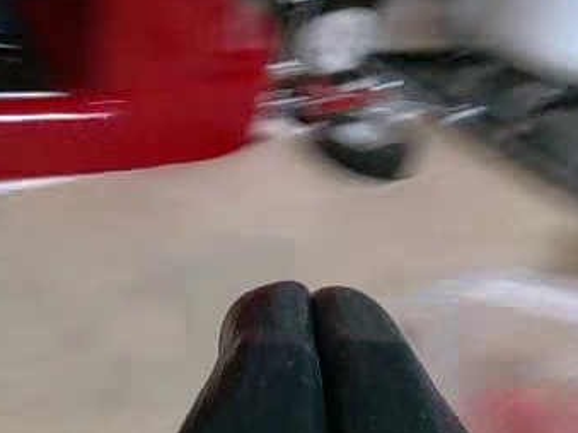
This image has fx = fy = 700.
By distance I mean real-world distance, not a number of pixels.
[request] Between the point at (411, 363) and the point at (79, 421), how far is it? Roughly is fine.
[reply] 199 millimeters
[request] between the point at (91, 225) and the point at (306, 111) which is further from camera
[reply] the point at (306, 111)
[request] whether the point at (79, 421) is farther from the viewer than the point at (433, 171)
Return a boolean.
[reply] false
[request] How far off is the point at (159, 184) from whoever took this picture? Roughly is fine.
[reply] 397 millimeters
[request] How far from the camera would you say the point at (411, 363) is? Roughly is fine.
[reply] 77 millimeters
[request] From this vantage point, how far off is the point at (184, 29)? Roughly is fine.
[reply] 389 millimeters
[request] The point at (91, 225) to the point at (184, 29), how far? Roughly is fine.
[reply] 123 millimeters
